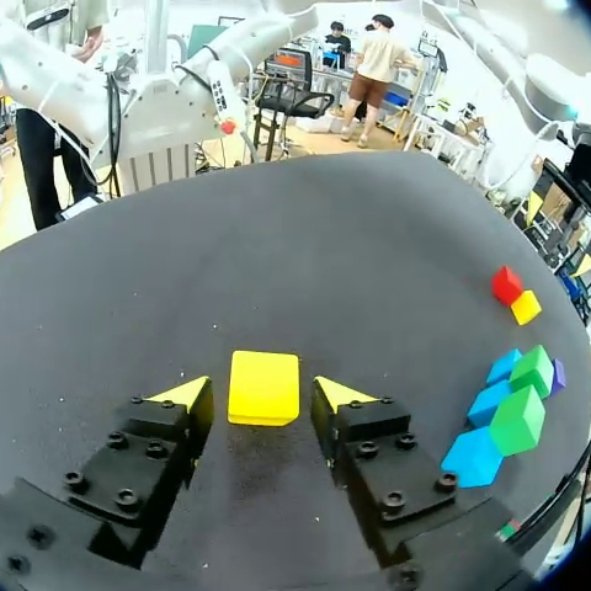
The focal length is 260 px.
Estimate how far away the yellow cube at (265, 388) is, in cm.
10.7
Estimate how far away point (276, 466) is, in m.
0.108
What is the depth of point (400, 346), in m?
0.160
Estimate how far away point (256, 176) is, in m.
0.265
